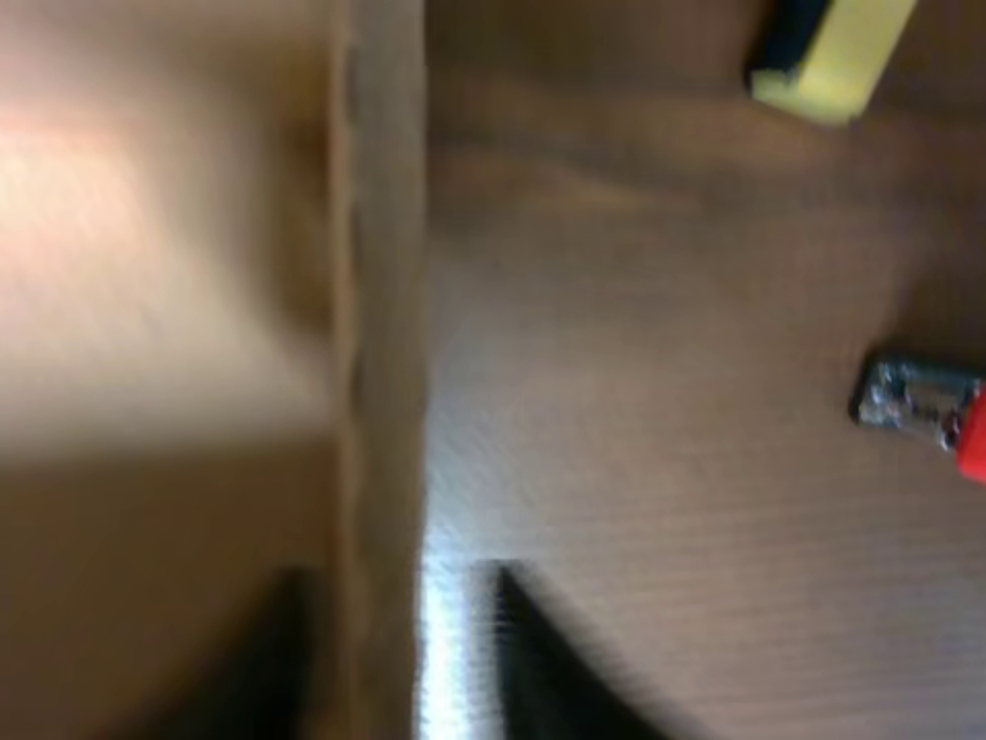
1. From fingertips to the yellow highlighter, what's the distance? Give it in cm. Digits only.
13.7
